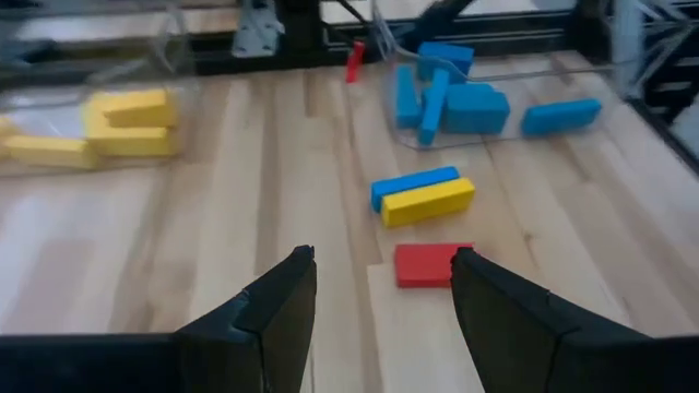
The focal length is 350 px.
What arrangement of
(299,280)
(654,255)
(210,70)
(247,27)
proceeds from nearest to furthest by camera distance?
(299,280), (654,255), (210,70), (247,27)

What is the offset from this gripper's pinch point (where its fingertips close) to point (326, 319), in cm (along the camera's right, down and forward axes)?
(-2.9, 6.6, 14.1)

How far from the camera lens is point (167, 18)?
1.697ft

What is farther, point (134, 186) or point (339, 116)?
point (339, 116)

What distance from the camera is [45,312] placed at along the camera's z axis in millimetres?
255

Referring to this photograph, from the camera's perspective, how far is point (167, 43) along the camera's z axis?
459 mm

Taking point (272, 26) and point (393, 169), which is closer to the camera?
point (393, 169)

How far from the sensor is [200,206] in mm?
313

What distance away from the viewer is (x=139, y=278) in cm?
27.1

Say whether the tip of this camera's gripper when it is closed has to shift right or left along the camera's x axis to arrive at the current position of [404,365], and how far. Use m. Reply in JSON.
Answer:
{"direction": "right", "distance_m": 0.024}

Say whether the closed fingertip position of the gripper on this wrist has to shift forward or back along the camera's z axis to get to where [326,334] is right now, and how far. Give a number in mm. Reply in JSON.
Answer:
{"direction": "forward", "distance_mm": 134}

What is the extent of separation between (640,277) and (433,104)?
0.22 meters

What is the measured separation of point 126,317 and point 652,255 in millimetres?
404

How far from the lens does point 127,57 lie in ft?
1.46

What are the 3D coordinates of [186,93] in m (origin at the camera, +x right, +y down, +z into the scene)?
(-0.195, -0.125, 0.412)

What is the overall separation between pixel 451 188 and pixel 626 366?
0.25 m

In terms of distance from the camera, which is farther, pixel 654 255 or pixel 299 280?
pixel 654 255

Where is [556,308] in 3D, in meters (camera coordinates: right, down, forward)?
(0.039, 0.021, 0.067)

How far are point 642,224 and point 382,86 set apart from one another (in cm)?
28.9

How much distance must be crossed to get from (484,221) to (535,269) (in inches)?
2.14

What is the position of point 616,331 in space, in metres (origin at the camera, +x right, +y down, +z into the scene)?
(0.045, 0.022, 0.060)

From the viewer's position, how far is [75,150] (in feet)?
1.05

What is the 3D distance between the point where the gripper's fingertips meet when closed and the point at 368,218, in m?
0.19

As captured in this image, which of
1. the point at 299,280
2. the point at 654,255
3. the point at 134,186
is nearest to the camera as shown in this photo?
the point at 299,280

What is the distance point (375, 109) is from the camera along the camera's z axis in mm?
394

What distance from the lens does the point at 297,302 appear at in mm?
79

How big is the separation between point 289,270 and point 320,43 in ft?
1.33
